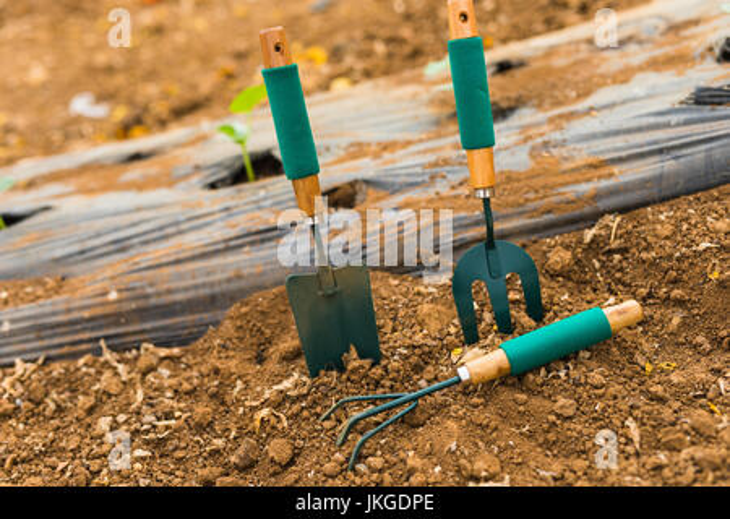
(1) I want to know how far the curved rake tine at (383,409) is from the camera.
Solution: 61.7 centimetres
(2) The green seedling at (244,128) is how far from the green painted metal blade at (334,318)?
Solution: 25.6 centimetres
(3) i need the depth for the green seedling at (244,128)
Solution: 85.4 centimetres
(4) Straight-line distance, the wooden tool handle at (284,59) to the green rubber grip at (291,122)?
Solution: 4.0 centimetres
(5) Give me the depth of the green painted metal blade at (334,318).
Solution: 67.0 centimetres
(6) is the wooden tool handle at (284,59) behind point (698,192) depth-wise
Solution: nope
(7) Find the depth of the green rubber grip at (291,122).
Solution: 62.1 centimetres
(8) Check which of point (492,409) and point (205,158) is farther from the camera.
Solution: point (205,158)
